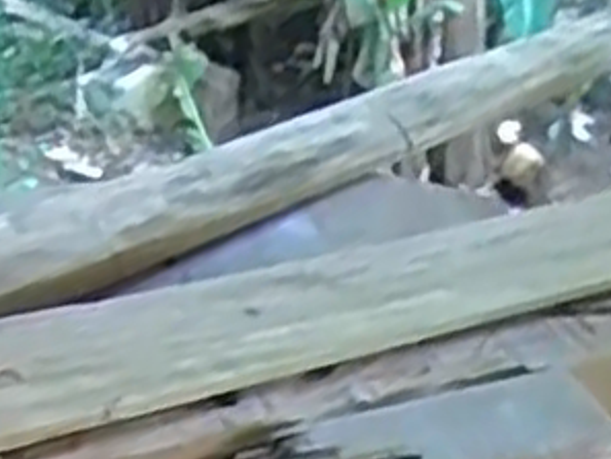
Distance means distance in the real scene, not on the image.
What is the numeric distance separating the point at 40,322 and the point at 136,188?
0.482 feet

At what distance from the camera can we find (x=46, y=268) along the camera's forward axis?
61.7cm

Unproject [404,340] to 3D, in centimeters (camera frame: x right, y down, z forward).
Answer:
(4.2, 4.9, 56.1)

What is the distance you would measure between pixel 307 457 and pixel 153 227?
0.663ft

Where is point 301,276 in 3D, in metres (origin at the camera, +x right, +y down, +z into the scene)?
(-0.003, 0.022, 0.585)

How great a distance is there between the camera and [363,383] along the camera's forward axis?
0.533 meters

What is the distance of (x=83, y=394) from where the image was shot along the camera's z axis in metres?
0.498

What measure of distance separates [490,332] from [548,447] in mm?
74

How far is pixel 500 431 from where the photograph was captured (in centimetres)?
51.6

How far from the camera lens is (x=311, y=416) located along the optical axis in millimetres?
515

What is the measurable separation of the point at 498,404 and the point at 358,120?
28.8 centimetres

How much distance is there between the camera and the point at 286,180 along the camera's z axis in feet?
2.388

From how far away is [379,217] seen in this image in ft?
2.436

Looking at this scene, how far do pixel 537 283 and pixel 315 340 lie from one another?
4.66 inches

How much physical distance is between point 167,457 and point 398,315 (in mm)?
135

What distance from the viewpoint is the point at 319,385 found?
1.739 feet

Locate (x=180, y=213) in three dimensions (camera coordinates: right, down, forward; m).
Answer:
(-0.067, -0.009, 0.671)

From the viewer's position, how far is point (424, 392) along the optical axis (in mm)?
535
